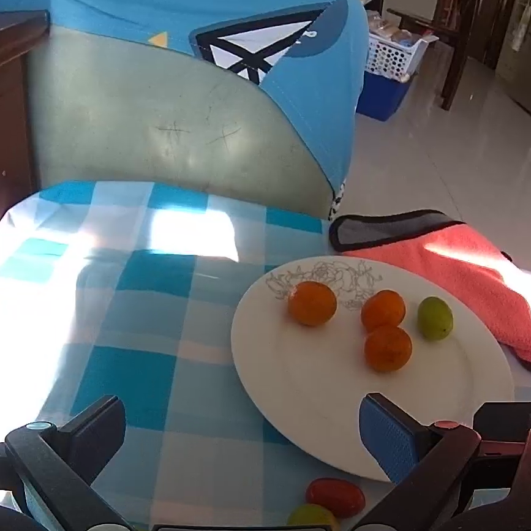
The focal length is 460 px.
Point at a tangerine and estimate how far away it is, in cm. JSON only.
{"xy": [387, 307], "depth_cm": 31.6}
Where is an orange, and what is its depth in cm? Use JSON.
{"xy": [312, 304], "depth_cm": 31.1}
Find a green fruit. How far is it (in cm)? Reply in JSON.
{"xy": [434, 318], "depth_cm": 31.8}
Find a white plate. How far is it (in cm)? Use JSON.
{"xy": [308, 378], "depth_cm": 28.5}
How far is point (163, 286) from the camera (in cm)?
34.2
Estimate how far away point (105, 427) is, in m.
0.116
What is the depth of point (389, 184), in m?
1.292
